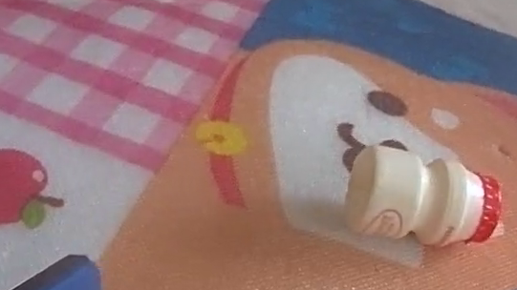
the small bottle seen at x=395, y=197 maximum length (inches) ... 1.8
width across the small bottle seen at x=395, y=197 (inches) ... 0.9
